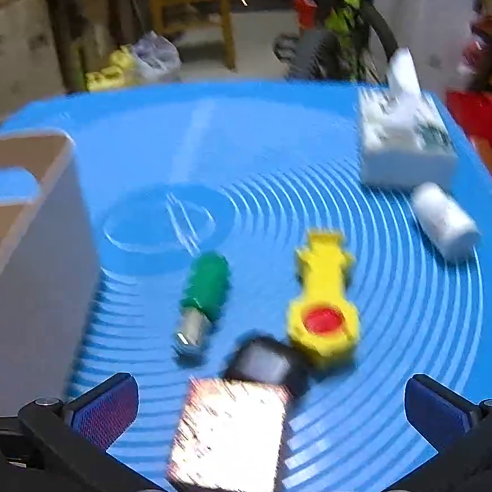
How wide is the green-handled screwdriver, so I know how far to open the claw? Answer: 2.7 centimetres or so.
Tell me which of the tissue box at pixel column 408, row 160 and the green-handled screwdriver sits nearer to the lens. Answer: Closer: the green-handled screwdriver
